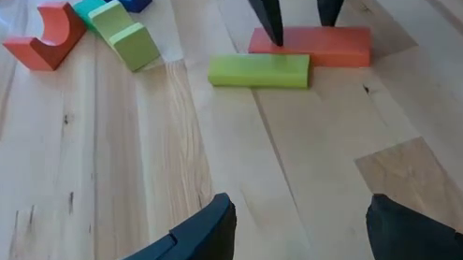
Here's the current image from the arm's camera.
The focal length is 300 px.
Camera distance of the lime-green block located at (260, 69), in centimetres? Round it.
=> 22 cm.
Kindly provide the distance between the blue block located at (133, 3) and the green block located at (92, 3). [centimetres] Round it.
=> 4 cm.
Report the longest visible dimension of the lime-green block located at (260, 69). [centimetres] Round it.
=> 8 cm.
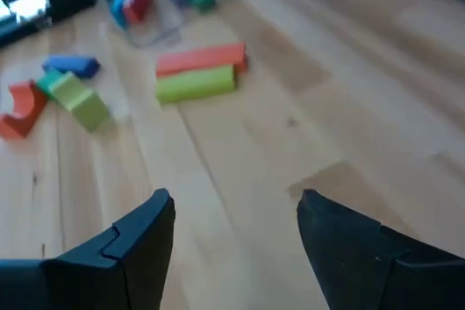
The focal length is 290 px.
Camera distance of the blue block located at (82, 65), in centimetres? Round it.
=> 33 cm.
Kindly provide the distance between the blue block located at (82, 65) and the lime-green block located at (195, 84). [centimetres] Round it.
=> 15 cm.
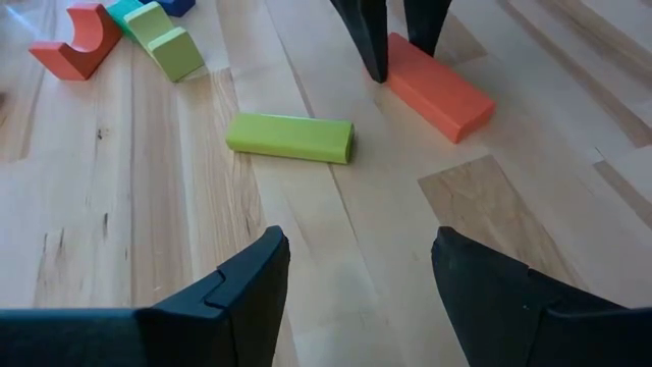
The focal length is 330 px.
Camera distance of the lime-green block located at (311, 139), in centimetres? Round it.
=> 19 cm.
